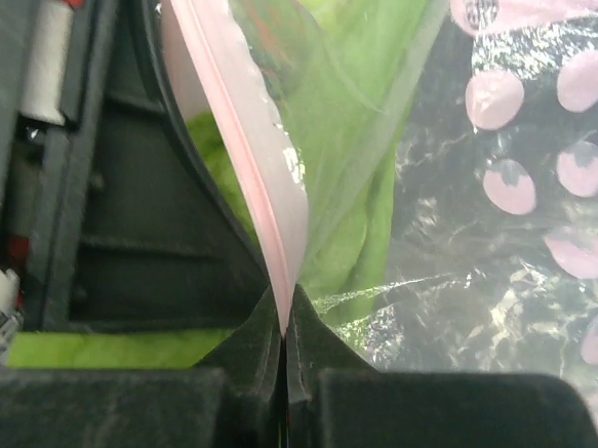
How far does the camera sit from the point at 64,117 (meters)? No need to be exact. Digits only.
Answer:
0.10
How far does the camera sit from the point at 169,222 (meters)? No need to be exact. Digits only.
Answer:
0.13
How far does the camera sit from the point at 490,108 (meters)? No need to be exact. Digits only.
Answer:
0.35
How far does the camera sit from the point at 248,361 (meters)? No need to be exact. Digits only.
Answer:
0.08
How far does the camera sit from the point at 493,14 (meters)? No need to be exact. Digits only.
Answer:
0.35
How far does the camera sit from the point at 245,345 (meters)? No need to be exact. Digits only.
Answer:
0.09
